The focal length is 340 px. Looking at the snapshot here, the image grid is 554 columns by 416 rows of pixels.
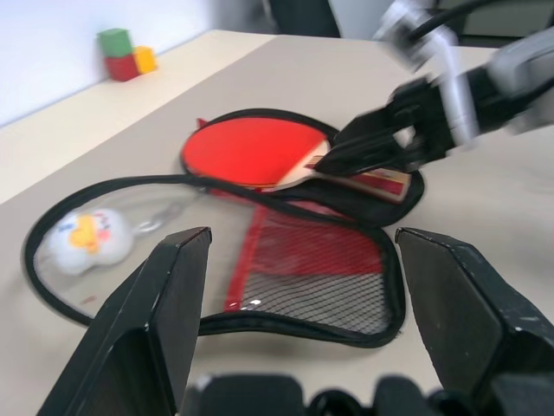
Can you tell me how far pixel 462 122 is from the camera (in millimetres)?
222

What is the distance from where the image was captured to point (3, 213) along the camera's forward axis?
35.5 cm

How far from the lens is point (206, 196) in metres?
0.342

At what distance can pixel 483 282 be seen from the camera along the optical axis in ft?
0.219

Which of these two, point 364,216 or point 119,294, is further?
point 364,216

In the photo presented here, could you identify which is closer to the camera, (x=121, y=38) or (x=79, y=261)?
(x=79, y=261)

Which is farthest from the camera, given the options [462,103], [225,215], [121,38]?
[121,38]

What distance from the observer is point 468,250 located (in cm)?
7.5

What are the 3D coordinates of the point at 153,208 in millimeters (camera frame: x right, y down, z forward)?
(-121, -2, 334)

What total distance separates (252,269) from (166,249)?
0.184m

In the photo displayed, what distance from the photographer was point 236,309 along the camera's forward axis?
0.743ft

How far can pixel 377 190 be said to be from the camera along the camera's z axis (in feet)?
1.023

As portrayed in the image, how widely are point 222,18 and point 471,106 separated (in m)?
0.822

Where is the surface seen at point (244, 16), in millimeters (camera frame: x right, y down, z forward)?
(-88, -535, 927)

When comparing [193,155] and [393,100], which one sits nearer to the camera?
[393,100]

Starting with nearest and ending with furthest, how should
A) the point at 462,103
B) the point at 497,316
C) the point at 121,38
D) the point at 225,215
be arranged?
the point at 497,316 → the point at 462,103 → the point at 225,215 → the point at 121,38

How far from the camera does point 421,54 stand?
0.724 feet

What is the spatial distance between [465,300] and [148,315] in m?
0.062

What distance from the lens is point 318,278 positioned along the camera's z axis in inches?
10.13

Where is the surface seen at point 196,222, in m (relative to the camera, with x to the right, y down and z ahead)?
(-0.074, 0.011, 0.315)

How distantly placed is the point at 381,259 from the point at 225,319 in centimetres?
13.2

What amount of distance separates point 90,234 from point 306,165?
8.24 inches
